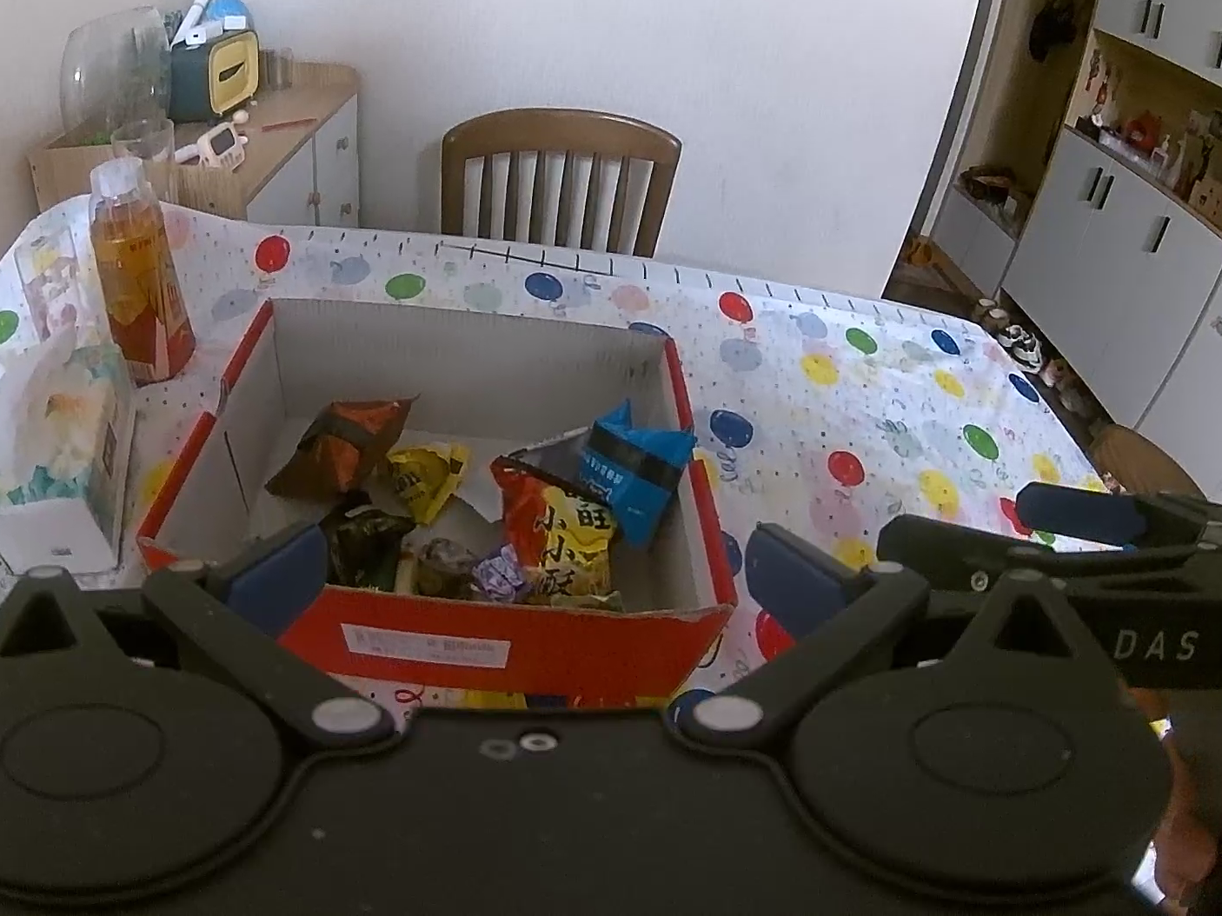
<question>From the viewpoint of someone facing the lens, which side is the tissue pack seen at 58,509 on when compared to the stray packet seen at 425,474, left or right?</question>
<answer>right</answer>
<question>Sweeping a vertical line from the image's left edge toward its right, would it reach the blue packet seen at 633,467 before the tissue pack seen at 58,509?</question>
<answer>no</answer>
